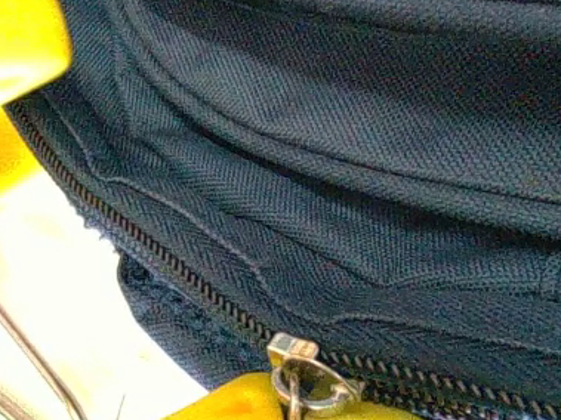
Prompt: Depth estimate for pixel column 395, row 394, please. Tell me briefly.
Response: 4.2 inches, roughly.

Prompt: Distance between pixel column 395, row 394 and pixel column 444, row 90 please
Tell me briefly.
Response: Somewhere around 2.3 inches.

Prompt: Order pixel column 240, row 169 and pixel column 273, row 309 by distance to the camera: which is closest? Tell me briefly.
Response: It's pixel column 273, row 309.

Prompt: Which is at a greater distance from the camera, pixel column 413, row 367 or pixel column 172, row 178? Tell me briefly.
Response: The more distant is pixel column 172, row 178.

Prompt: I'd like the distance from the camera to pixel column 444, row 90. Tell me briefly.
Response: It's roughly 4.4 inches from the lens.

